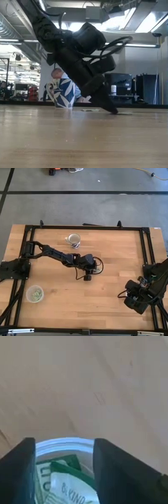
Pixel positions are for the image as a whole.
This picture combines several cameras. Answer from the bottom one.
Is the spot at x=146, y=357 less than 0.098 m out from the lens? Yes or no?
no

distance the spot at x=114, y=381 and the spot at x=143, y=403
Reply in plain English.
~0.028 m

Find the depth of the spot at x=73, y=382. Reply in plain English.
About 0.206 m from the camera.

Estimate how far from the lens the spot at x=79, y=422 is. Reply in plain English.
It's roughly 0.208 m from the lens.

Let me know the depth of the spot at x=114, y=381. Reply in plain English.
That's 0.212 m.

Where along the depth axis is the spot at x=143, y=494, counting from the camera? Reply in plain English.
The spot at x=143, y=494 sits about 0.068 m away.

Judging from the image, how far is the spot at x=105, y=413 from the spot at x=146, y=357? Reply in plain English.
0.052 m

